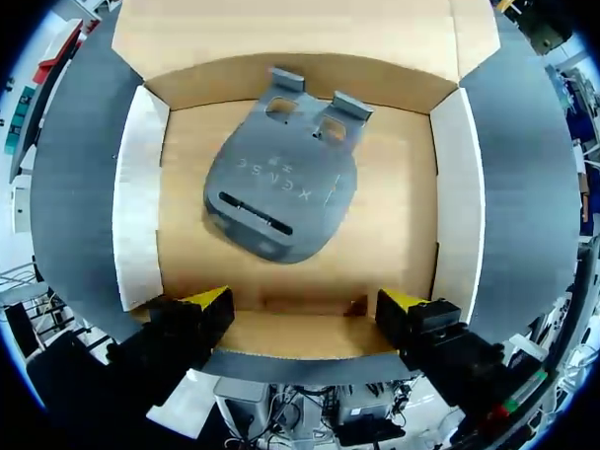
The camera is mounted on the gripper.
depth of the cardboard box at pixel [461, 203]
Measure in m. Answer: 0.089 m.
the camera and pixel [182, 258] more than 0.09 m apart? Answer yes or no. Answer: Yes.
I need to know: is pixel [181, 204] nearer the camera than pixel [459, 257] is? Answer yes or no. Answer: No.
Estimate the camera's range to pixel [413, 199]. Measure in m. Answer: 0.112 m.
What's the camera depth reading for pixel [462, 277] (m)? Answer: 0.084 m.
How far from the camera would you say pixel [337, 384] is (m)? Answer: 0.122 m.
